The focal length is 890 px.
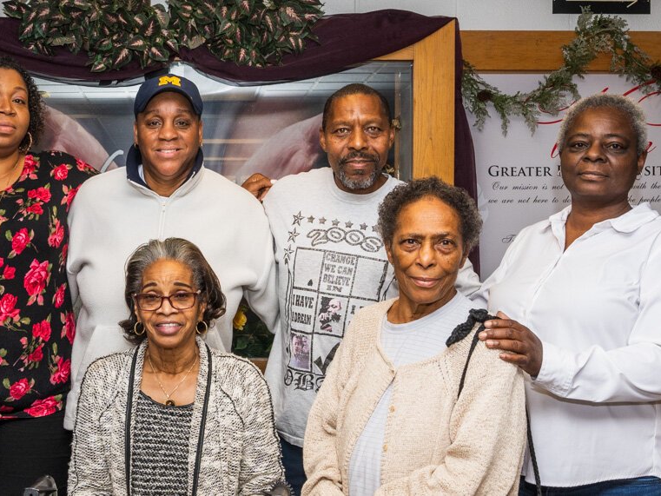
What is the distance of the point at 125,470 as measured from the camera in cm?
220

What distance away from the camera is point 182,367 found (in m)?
2.30

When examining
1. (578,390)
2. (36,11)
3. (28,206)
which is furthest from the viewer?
(36,11)

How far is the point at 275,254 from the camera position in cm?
281

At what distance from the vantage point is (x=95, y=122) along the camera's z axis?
144 inches

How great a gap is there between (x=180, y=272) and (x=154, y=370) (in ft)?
0.90

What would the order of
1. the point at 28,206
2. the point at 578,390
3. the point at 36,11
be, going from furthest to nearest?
the point at 36,11
the point at 28,206
the point at 578,390

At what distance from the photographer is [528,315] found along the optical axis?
221cm

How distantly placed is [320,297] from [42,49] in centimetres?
166

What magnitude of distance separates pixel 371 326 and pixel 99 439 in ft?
2.44

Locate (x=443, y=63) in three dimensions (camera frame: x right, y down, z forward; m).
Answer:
(0.45, -0.75, 3.68)

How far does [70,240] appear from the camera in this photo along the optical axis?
2.65 metres

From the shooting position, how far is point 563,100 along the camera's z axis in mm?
3855

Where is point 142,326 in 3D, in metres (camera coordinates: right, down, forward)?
(-0.50, 0.21, 2.35)

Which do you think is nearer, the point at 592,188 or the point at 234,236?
the point at 592,188

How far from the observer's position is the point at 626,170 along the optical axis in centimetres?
224

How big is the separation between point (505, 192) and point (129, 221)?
1833 millimetres

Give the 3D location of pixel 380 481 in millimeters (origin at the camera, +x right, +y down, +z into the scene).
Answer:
(107, 519, 2006)

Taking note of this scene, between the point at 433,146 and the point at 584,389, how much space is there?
70.8 inches

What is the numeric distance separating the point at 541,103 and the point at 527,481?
78.7 inches

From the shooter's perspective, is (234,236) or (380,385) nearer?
(380,385)

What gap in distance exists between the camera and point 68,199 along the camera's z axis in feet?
8.70

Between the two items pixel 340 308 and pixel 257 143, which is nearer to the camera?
pixel 340 308
